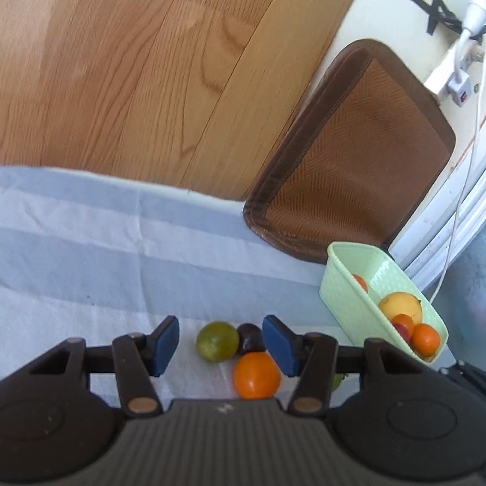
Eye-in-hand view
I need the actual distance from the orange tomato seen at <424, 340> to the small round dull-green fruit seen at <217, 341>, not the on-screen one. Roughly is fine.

~225 mm.

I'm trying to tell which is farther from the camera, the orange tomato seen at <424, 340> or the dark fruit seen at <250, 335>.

The orange tomato.

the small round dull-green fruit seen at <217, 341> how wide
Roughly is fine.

~28 mm.

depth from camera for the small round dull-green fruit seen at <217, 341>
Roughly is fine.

~169 mm.

